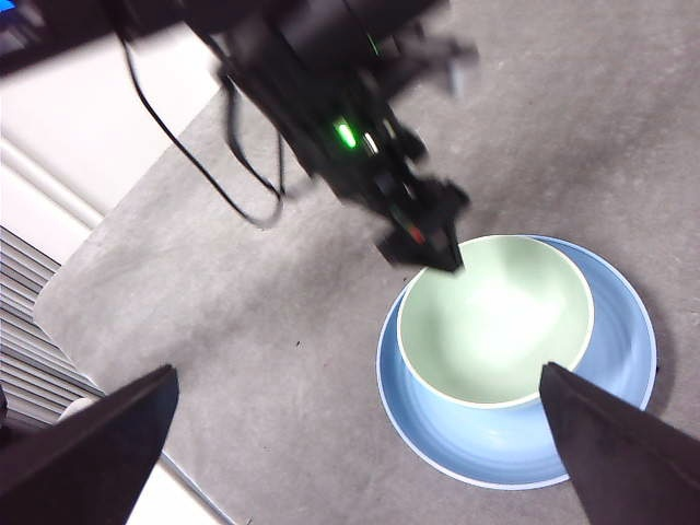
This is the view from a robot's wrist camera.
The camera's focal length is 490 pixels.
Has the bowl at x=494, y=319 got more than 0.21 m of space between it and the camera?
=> yep
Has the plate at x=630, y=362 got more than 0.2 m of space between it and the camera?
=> yep
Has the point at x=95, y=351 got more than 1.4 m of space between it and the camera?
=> nope
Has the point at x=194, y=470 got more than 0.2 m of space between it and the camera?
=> yep
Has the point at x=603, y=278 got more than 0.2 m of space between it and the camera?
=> yep
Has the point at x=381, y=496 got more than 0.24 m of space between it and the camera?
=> yep
